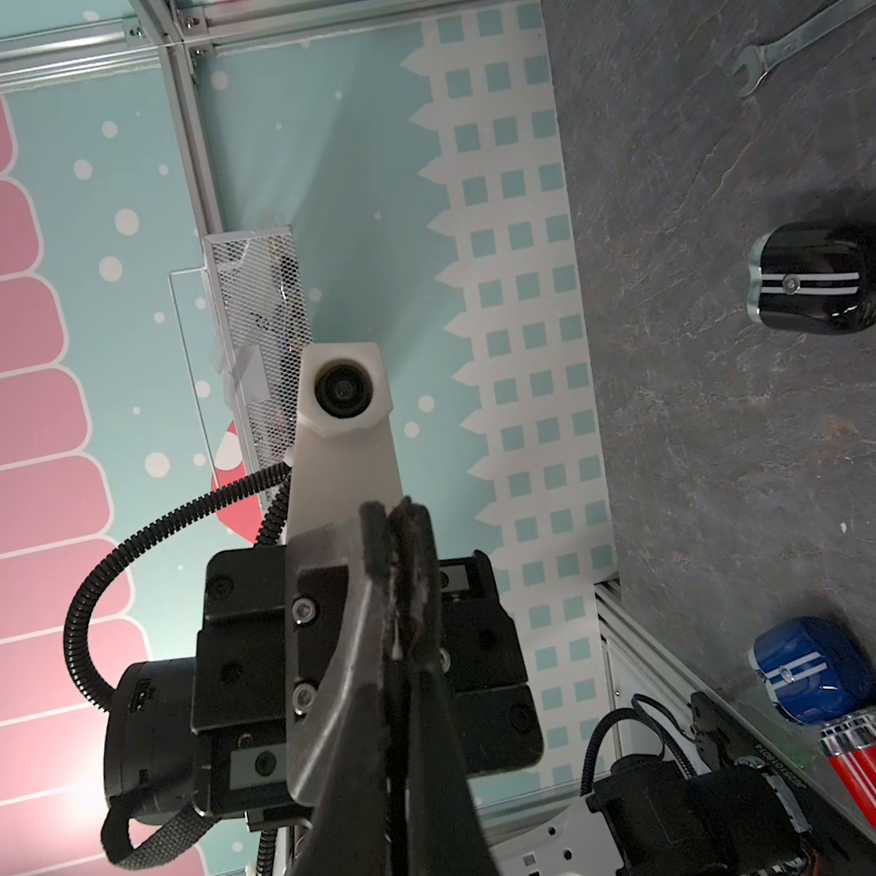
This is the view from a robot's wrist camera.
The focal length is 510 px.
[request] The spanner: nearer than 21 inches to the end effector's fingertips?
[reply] yes
